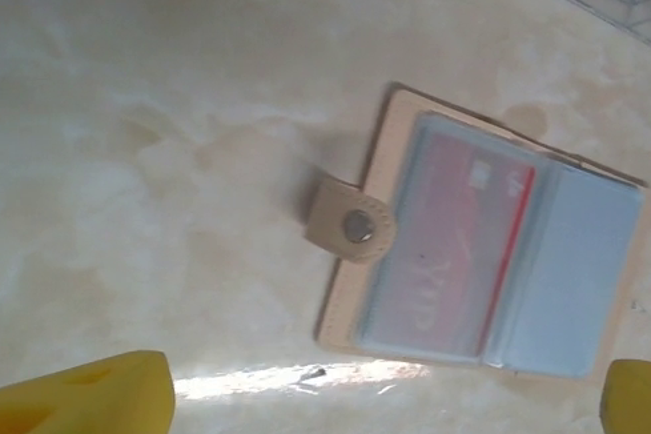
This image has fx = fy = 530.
[request] Would the horizontal pixel coordinate of the centre be smaller than that of the red credit card at (467, 192)?
[reply] yes
[request] I want a half-size crop that includes the red credit card at (467, 192). Which half do I discard, left or right?
[reply] left
[request] If this photo were printed mirror-reversed across a two-page spread, which page would the tan folding card holder at (486, 245) be on, right or left?
[reply] left
